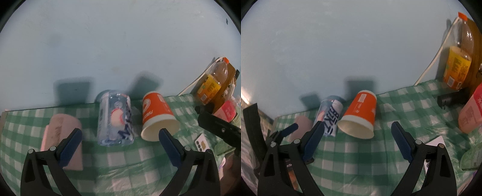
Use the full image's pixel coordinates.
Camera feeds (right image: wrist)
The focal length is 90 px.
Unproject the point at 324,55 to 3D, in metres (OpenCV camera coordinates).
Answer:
(-0.080, -0.101, 0.196)

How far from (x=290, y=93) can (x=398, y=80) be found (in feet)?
1.259

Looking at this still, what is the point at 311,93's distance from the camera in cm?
29.3

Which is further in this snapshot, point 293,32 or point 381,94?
point 381,94

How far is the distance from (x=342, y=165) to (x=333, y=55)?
273mm

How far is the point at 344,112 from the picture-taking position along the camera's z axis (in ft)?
0.969

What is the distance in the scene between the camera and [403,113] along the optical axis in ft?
0.746

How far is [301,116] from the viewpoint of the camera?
0.835 feet

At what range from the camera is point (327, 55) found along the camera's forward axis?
0.644 feet

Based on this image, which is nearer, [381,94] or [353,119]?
[353,119]

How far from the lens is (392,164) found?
0.521ft

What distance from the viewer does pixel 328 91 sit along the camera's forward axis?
0.953 feet

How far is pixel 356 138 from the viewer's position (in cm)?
22.9

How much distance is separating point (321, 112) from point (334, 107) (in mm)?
38

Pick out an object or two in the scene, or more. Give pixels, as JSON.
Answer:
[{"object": "pink container", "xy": [471, 113]}, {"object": "orange-capped bottle", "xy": [458, 60]}]

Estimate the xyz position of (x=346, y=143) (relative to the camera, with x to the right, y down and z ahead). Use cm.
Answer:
(-3.2, 12.2, 22.9)

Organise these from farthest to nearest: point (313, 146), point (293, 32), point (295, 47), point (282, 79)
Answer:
point (282, 79) > point (295, 47) > point (293, 32) > point (313, 146)

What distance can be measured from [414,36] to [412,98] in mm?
176
